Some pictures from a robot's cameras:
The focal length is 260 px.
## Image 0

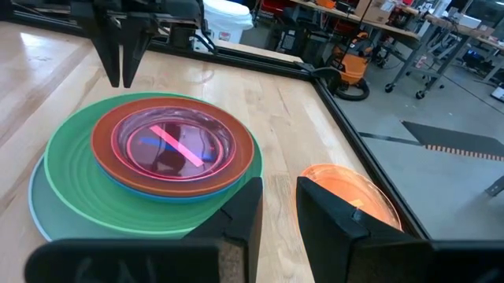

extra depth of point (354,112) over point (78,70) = 220.3 cm
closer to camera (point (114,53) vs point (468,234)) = point (114,53)
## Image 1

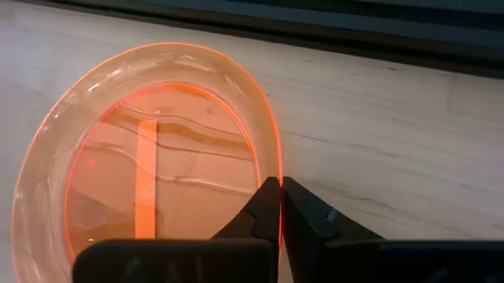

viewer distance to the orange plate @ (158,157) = 13.6 cm
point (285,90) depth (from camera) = 12.4 cm
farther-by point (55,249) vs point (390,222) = 4.1 cm
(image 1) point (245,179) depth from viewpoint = 12.1 cm
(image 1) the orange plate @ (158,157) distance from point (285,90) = 7.6 cm
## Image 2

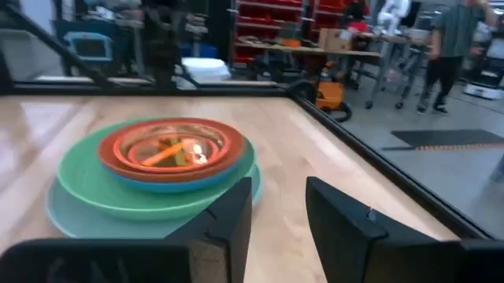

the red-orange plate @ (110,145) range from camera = 34.0 cm
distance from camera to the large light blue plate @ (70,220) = 25.7 cm
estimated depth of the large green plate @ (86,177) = 31.9 cm
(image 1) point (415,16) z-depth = 10.2 cm
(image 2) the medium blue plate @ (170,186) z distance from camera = 28.2 cm
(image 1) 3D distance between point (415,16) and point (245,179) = 10.0 cm
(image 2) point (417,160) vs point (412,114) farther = point (412,114)
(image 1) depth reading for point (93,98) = 15.8 cm
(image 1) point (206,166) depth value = 12.8 cm
